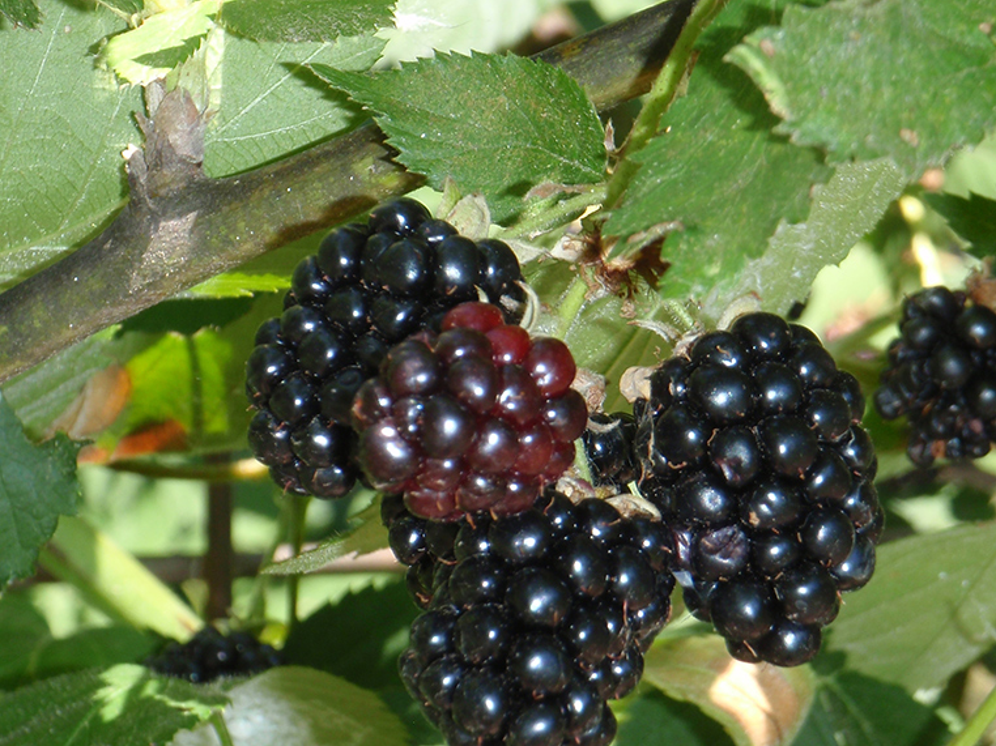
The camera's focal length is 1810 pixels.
depth reading for the ripe black blackberry @ 761,485:
0.11 m
sensor-to-spot at pixel 622,349 distance:
0.13 m
spatial distance the ripe black blackberry @ 761,485 to the spot at pixel 916,555:
0.07 m
lens-to-spot at pixel 916,555 distance:
0.18 m
the spot at pixel 642,494 distance from viewpoint:
0.12 m
Distance (the spot at pixel 642,494, the spot at pixel 622,349):
0.02 m
the spot at pixel 681,128 distance from viewpoint:
0.11 m
